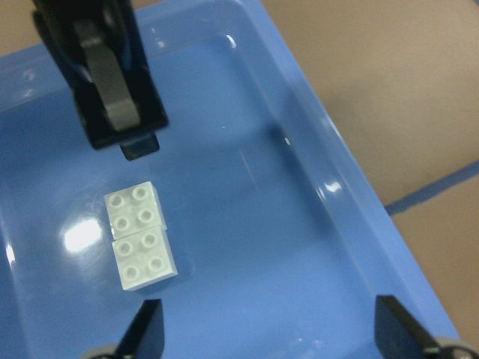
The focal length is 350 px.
Q: sideways move needed to align with the blue tray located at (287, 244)? I need it in millimetres. Format: JSON Count left as positive.
A: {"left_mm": -21}
Q: In the gripper frame, how far must I translate up or down so I'm aligned with the blue tray? I need it in millimetres. Format: JSON Positive means up.
A: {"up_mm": 1}
Q: How far is the blue tray in front of your fingers, counting only the gripper's forward direction? I need it in millimetres. Format: JSON
A: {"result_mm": 90}
